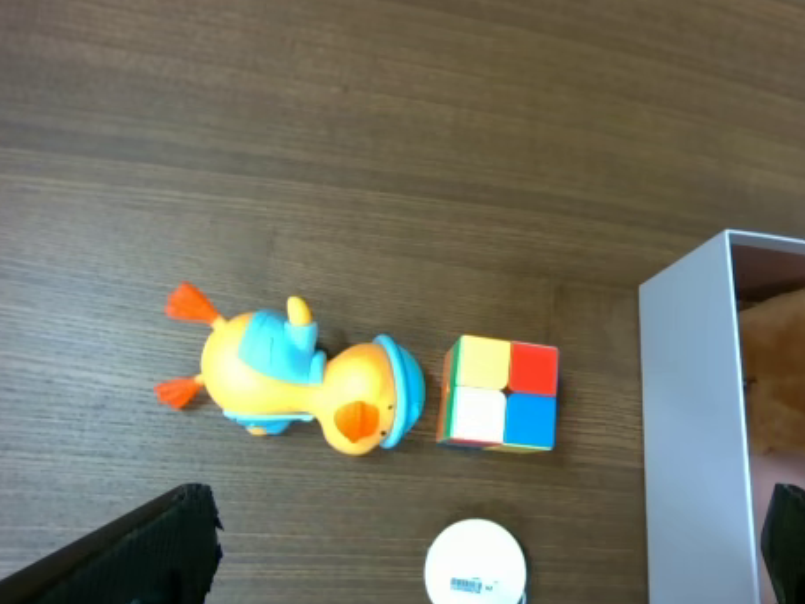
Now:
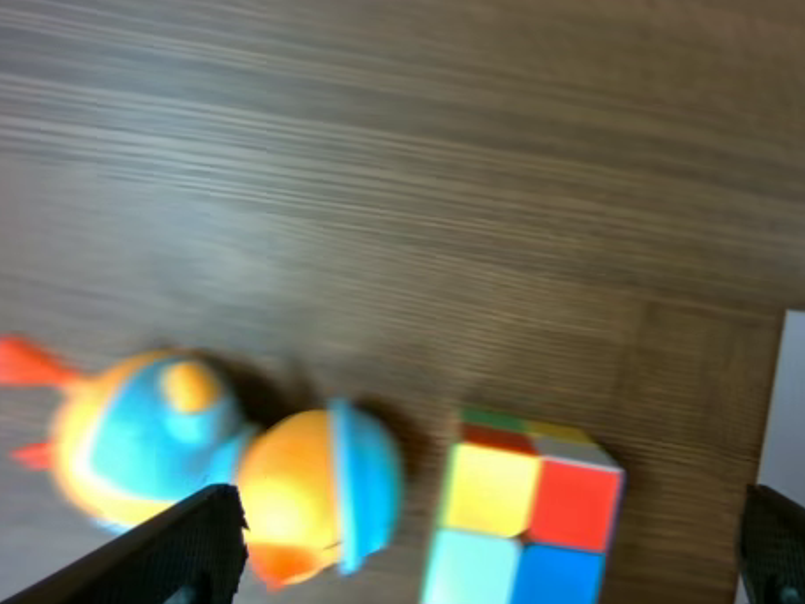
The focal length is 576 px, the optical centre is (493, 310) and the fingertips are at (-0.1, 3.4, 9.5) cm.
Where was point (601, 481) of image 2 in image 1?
[547, 353]
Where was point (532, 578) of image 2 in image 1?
[514, 414]
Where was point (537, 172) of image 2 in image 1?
[482, 213]
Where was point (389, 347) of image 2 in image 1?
[400, 319]
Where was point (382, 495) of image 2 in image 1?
[415, 383]
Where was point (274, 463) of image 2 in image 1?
[352, 357]
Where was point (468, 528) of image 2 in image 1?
[473, 386]
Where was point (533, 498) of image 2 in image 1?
[509, 366]
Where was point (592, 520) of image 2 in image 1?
[545, 376]
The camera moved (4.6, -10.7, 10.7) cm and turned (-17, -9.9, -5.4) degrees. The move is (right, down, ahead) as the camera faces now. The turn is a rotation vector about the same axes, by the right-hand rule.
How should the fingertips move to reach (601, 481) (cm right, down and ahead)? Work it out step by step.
Match in image 1: (547, 353)
Lens distortion: small
Without the rotation = (547, 353) rotated by (17, 9.9, 5.4) degrees = (657, 188)
Disparity in y = 188 - 481 = -293 px
Pixels from centre = 188 - 310 = -122 px
Depth = (focal length * move down - pixels from centre * move ahead) / disparity = (576 * (-10.7) - (-122) * 10.7) / (-293) = (-6163.2 - (-1305.4)) / (-293) = -4857.8 / (-293) = 16.6 cm
Right of the camera = (x - centre x) * depth / focal length = (601 - 493) * 16.6 / 576 = 3.1 cm
Down from the camera = (y - centre y) * depth / focal length = (481 - 310) * 16.6 / 576 = 4.9 cm
Offset = (right, down, depth) - fingertips = (3.1, 4.9, 16.6) - (-0.1, 3.4, 9.5) = (3.2, 1.5, 7.1) cm
Between the fingers? no
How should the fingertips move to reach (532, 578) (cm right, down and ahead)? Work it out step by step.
Match in image 1: (514, 414)
Lens distortion: small
Without the rotation = (514, 414) rotated by (17, 9.9, 5.4) degrees = (613, 248)
Disparity in y = 248 - 578 = -330 px
Pixels from centre = 248 - 310 = -62 px
Depth = (focal length * move down - pixels from centre * move ahead) / disparity = (576 * (-10.7) - (-62) * 10.7) / (-330) = (-6163.2 - (-663.4)) / (-330) = -5499.8 / (-330) = 16.7 cm
Right of the camera = (x - centre x) * depth / focal length = (532 - 493) * 16.7 / 576 = 1.1 cm
Down from the camera = (y - centre y) * depth / focal length = (578 - 310) * 16.7 / 576 = 7.8 cm
Offset = (right, down, depth) - fingertips = (1.1, 7.8, 16.7) - (-0.1, 3.4, 9.5) = (1.2, 4.4, 7.2) cm
Between the fingers? no
